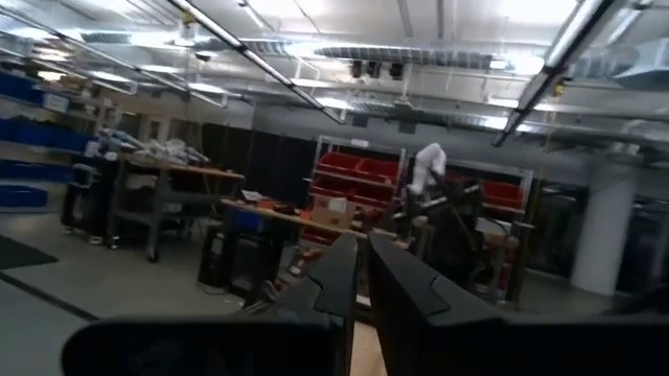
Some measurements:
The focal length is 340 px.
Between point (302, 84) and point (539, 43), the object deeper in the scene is point (302, 84).
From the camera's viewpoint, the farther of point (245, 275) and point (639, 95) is point (639, 95).
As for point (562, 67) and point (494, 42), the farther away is point (494, 42).
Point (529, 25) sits 3.06 m from the camera.
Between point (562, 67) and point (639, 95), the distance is 1.64 m.
